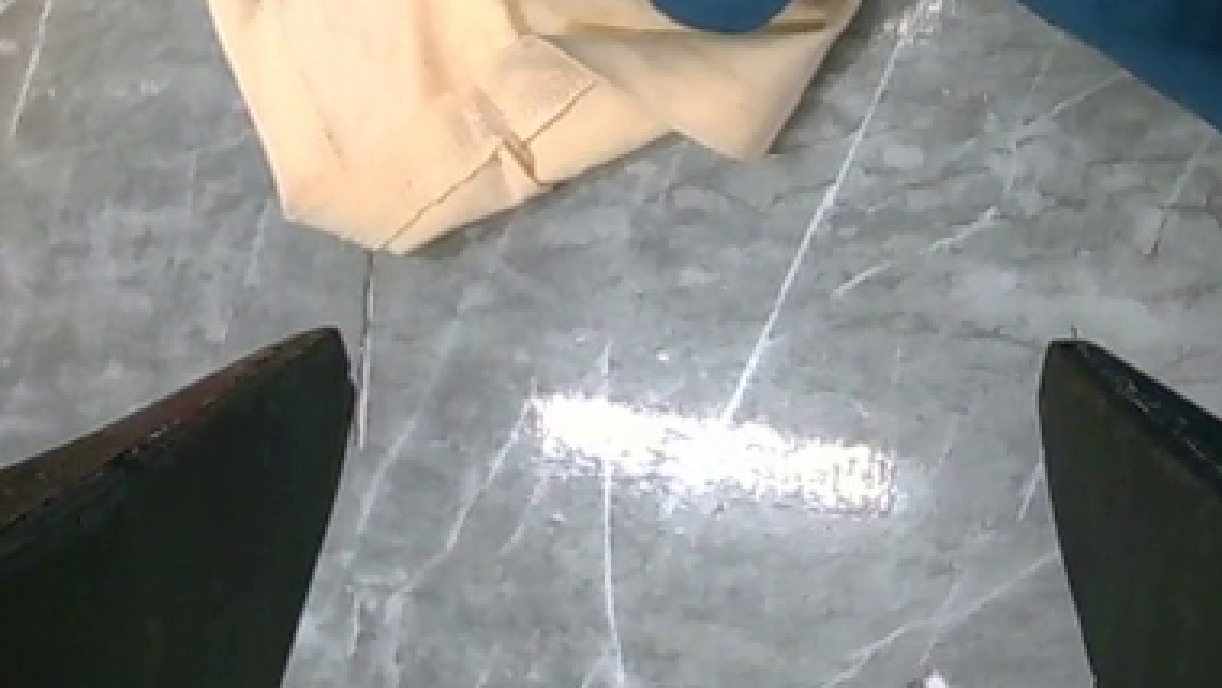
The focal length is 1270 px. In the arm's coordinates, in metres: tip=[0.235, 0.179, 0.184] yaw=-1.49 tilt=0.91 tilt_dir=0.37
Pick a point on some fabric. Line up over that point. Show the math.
Fabric: at (432, 72)
Going straight down, the gripper lands at: (960, 277)
Offset right in the image ≈ -0.145 m
Offset up in the image ≈ 0.054 m
Image right, in the arm's axes = (cos(yaw), sin(yaw)) = (cos(-1.49), sin(-1.49)) = (0.081, -0.997)
Image up, in the arm's axes = (-sin(yaw), cos(yaw)) = (0.997, 0.081)
Move = offset right × image right + offset up × image up = -0.145 × (0.081, -0.997) + 0.054 × (0.997, 0.081) = (0.042, 0.149) m
Target = tip + move = (0.235, 0.179) + (0.042, 0.149) = (0.277, 0.328) m
Length of the move = √(0.042² + 0.149²) = 0.155 m
Lined up to begin with (within 0.02 m)? 0.155 ≥ 0.02, so no
